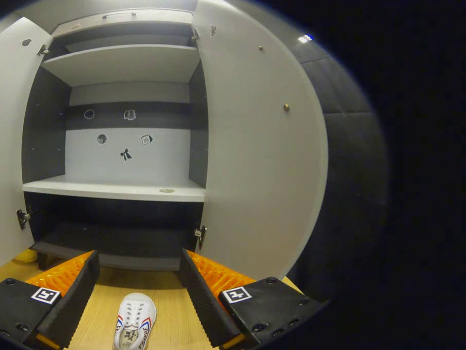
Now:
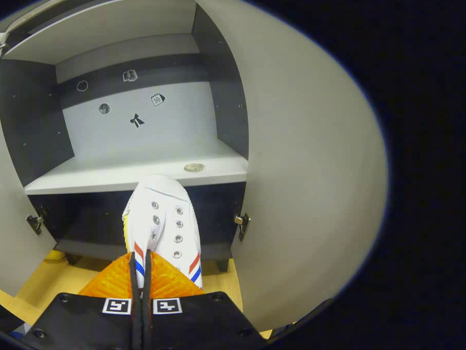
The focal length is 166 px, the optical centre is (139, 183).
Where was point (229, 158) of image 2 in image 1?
[194, 189]
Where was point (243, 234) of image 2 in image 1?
[201, 243]
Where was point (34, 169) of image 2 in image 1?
[32, 173]
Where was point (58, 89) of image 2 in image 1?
[68, 111]
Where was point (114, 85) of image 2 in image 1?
[115, 120]
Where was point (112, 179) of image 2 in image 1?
[100, 189]
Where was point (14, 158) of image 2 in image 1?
[22, 157]
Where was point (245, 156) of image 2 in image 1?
[205, 186]
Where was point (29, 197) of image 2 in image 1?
[24, 194]
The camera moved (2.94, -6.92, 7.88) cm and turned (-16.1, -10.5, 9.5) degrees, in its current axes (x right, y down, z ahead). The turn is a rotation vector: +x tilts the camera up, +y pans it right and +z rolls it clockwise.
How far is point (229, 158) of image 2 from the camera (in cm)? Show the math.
In image 1: (194, 189)
Lens distortion: too large to triangulate
Depth ~ 28.6 cm
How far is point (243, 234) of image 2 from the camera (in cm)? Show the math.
In image 1: (201, 243)
Lens distortion: too large to triangulate
Depth ~ 22.6 cm
